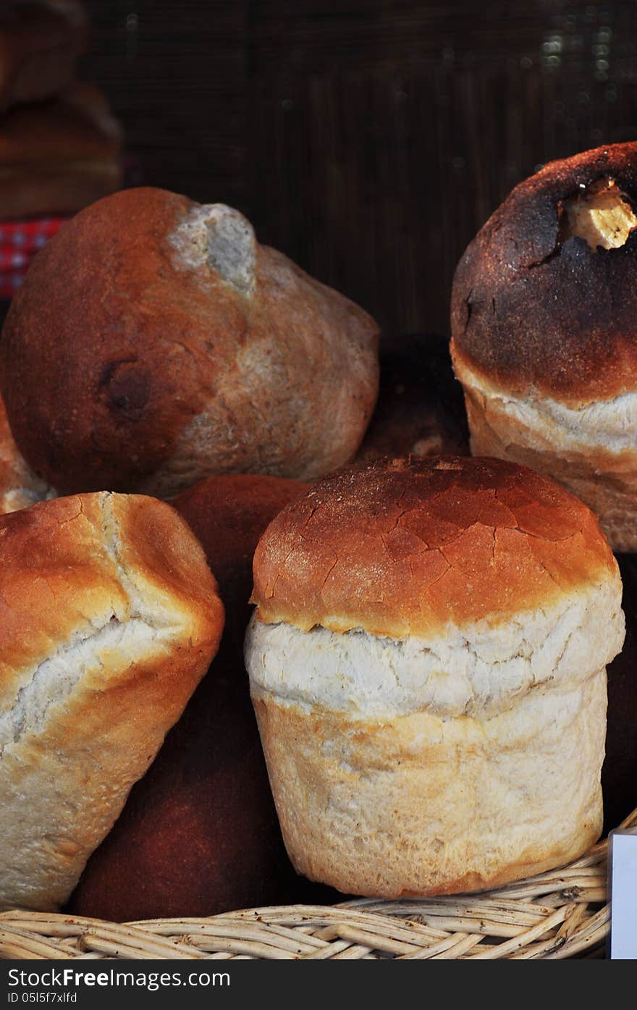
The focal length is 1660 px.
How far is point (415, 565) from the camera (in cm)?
63.6
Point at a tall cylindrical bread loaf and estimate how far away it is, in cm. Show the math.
Location: (433, 672)
Opposite edges: (427, 891), (442, 457)
Apparent size = sqrt((442 - 427)^2 + (891 - 457)^2) = 434 px
Physical size ≈ 17.0 cm
Depth = focal length * physical size / apparent size = 1660 * 17.0 / 434 = 65.0 cm
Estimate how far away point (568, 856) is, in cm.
67.4
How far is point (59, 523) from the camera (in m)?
0.67
